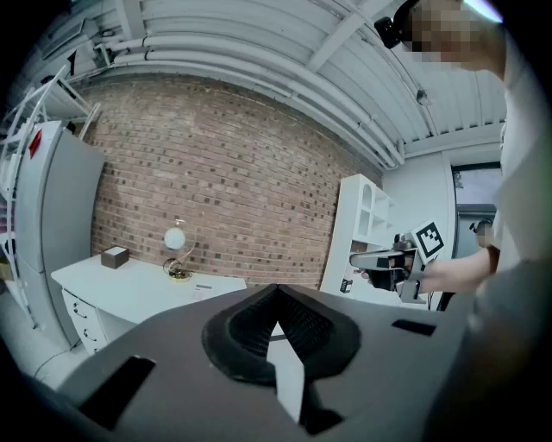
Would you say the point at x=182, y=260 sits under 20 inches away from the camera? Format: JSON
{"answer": false}
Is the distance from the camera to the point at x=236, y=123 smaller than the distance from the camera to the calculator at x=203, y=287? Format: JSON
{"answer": false}
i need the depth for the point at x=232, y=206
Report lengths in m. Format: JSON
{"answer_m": 1.00}
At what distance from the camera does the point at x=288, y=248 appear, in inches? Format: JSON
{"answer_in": 47}
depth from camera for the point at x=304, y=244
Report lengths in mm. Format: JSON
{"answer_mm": 1272}
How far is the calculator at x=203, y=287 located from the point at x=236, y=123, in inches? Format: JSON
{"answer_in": 52}
